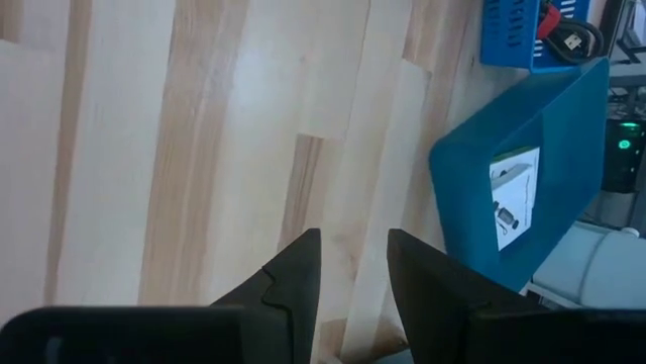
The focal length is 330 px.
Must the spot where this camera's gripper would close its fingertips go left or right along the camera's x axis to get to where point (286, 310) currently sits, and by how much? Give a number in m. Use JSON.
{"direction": "left", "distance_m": 0.017}

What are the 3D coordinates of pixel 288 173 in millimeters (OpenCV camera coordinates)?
(-26, -8, 239)

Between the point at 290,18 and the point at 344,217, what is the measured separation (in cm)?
15.7

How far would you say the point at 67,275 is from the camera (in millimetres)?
174

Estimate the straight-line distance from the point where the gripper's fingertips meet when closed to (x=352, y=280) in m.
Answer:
0.203

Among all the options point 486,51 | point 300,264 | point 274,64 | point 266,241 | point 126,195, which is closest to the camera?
point 300,264

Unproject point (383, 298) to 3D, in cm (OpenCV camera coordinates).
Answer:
(6.0, 11.5, 33.0)

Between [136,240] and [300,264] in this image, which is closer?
[300,264]

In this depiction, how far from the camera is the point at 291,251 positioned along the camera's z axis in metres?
0.086

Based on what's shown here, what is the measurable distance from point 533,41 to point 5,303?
1.345 ft

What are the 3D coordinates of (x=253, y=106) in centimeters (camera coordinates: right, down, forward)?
(-4.6, -5.1, 21.4)

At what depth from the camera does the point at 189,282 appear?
213 millimetres

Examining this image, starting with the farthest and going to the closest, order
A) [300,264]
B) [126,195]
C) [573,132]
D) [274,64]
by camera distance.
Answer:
1. [573,132]
2. [274,64]
3. [126,195]
4. [300,264]

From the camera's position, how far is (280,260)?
80 mm

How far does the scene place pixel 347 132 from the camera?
262mm

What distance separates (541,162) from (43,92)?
21.72 inches

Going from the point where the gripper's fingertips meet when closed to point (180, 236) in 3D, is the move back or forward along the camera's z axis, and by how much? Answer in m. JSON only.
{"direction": "forward", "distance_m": 0.094}

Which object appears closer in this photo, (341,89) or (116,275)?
(116,275)

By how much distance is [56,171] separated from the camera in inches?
6.39

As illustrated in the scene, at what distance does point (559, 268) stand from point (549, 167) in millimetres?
155

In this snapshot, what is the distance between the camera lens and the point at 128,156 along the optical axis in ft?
0.586

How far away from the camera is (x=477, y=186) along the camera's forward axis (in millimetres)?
284

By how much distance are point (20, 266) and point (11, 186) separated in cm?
4.1

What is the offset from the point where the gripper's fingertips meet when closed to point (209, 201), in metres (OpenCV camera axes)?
(-0.084, -0.008, 0.101)

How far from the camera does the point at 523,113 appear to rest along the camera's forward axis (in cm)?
30.6

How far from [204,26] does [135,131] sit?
2.81 inches
